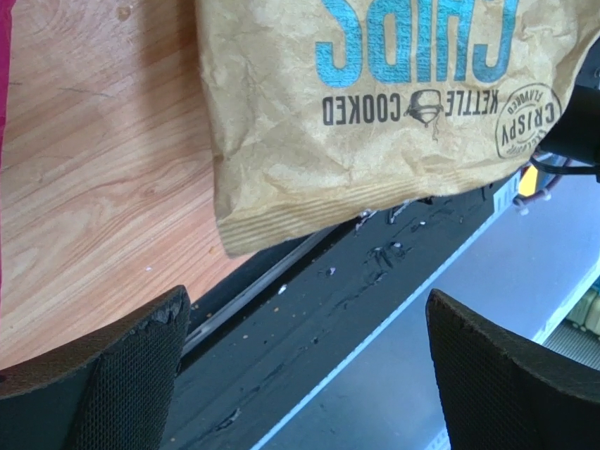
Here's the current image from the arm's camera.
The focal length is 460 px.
**Question:** Is the point at (72, 346) nearer to the camera than the point at (60, 298), or the other way round? Reply in plain English.
**Answer:** Going with the point at (72, 346).

**Question:** Distance of the point at (83, 376) from the lens? Reply in plain English.
**Answer:** It's roughly 3.1 inches from the lens.

**Question:** How far away does the point at (254, 30) sit from the point where this was shot? Reply in plain English.
**Answer:** Approximately 6.6 inches.

**Question:** how far the point at (52, 156) from the point at (254, 30)
Reply in plain English.
**Answer:** 3.7 inches or so.

**Question:** Where along the depth axis is the point at (52, 156), counting from the camera? Reply in plain English.
**Answer:** It's about 7.3 inches away.

**Question:** The point at (72, 346) to the point at (60, 298), how far? Reply in plain English.
**Answer:** Roughly 5.3 inches.

